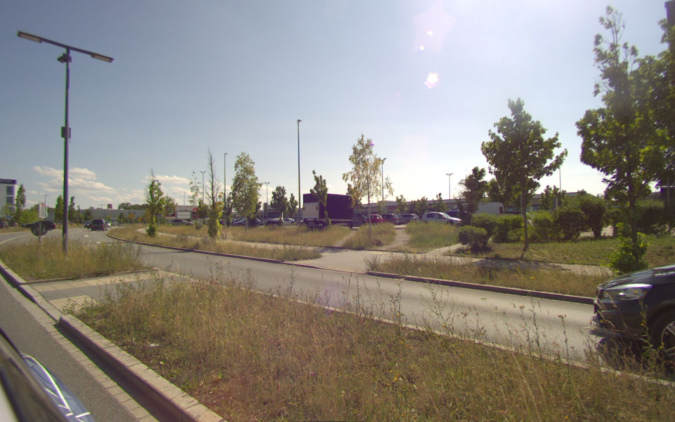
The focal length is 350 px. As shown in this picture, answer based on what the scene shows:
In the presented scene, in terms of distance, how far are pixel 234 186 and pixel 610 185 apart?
25.5 metres

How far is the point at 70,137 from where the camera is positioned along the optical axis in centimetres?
1164

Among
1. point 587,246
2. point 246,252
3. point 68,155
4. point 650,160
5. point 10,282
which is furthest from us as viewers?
point 246,252

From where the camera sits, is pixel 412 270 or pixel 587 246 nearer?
pixel 412 270

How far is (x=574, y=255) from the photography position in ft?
42.9

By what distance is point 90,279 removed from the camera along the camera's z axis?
8511mm

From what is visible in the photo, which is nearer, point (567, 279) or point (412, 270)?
point (567, 279)

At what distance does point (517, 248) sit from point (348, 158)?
1078cm

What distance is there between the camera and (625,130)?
24.7 feet

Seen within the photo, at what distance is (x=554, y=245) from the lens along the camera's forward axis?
1519cm

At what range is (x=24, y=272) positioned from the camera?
9.72 m

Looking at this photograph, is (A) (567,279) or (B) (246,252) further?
(B) (246,252)

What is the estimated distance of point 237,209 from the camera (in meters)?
29.1

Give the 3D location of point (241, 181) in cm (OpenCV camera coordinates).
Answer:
(-761, -231, 2950)

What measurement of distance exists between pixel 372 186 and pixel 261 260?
1037 centimetres

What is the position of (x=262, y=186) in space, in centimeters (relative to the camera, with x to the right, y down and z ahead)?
(-620, -203, 3097)

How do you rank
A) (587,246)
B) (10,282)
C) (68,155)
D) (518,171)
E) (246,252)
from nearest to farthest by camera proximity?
(10,282) → (68,155) → (587,246) → (518,171) → (246,252)

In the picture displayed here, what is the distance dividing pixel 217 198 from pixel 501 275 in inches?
602

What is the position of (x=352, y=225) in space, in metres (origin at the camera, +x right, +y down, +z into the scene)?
(2.06, 1.50, 35.17)

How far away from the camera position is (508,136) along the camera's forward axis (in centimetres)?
1542

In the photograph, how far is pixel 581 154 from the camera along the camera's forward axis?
8.22m

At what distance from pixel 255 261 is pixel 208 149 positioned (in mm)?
8557

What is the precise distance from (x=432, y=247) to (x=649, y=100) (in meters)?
11.3
